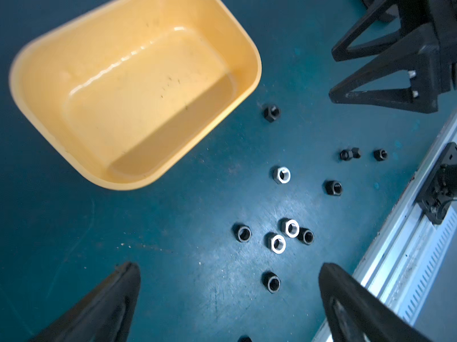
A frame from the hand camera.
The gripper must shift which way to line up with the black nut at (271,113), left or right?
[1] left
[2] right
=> 2
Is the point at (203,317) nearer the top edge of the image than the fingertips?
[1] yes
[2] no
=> 2
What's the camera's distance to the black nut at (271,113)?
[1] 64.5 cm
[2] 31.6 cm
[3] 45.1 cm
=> 2
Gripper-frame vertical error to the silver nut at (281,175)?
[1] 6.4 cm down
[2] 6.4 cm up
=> 1
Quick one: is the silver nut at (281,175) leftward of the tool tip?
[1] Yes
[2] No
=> 2
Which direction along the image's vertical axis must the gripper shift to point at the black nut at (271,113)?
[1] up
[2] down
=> 1
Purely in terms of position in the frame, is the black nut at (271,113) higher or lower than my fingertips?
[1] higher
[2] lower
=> 1
